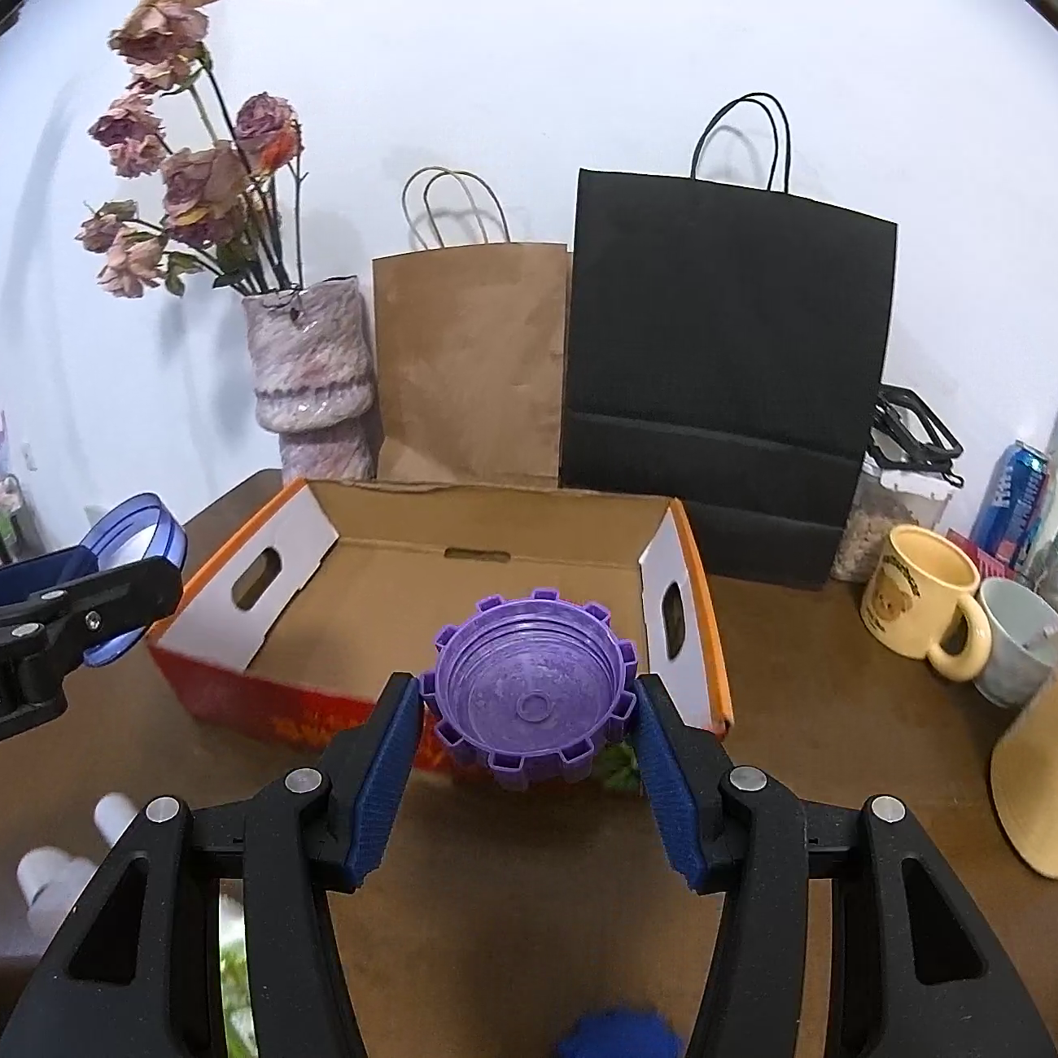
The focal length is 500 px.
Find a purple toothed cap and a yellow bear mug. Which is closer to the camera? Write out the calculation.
Purple toothed cap: at (526, 692), depth ≈ 12.0 cm
Yellow bear mug: at (924, 582), depth ≈ 28.4 cm
Comparison: 12.0 < 28.4
Closer: purple toothed cap
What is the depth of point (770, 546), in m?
0.386
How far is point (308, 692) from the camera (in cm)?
21.5
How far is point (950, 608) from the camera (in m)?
0.277
